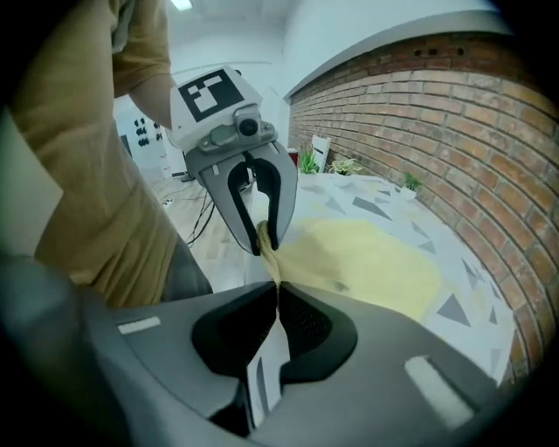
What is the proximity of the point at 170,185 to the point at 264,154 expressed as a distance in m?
2.86

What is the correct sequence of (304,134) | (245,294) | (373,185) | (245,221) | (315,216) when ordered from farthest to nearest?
1. (304,134)
2. (373,185)
3. (315,216)
4. (245,221)
5. (245,294)

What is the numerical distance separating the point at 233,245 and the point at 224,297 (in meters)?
1.10

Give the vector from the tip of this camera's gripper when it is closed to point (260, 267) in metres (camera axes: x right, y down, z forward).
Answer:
(-0.022, 0.018, 0.073)

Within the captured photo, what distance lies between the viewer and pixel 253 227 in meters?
0.12

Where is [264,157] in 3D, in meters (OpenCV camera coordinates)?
(-0.017, -0.062, 0.127)

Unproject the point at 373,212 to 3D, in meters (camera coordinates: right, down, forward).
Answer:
(0.240, -0.014, 0.301)

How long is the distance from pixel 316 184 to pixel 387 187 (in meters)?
0.33

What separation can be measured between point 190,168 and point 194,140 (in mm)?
29

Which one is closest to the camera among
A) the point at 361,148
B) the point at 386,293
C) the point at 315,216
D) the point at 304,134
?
the point at 386,293

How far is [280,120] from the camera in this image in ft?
6.81

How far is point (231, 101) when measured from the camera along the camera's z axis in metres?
0.09

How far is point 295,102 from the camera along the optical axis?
1.64 metres

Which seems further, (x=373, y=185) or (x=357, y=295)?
(x=373, y=185)

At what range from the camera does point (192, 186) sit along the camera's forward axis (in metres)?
1.96

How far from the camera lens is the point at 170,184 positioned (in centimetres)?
204.7

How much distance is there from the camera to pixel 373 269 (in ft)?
0.57

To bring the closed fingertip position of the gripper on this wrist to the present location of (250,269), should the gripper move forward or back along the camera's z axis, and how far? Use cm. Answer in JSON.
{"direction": "forward", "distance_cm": 7.6}

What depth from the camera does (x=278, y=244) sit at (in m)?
0.12

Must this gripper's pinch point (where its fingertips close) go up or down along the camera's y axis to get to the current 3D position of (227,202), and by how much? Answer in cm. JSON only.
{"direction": "up", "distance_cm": 6.7}

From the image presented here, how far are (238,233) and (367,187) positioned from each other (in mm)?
494

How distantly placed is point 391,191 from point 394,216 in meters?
0.21

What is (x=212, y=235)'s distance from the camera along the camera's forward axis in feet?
3.85

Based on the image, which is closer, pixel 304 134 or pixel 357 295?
pixel 357 295

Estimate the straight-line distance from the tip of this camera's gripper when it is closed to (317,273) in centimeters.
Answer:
8.2

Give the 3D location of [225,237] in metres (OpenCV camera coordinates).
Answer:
(-0.515, 0.185, 1.158)

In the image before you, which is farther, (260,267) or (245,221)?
(260,267)
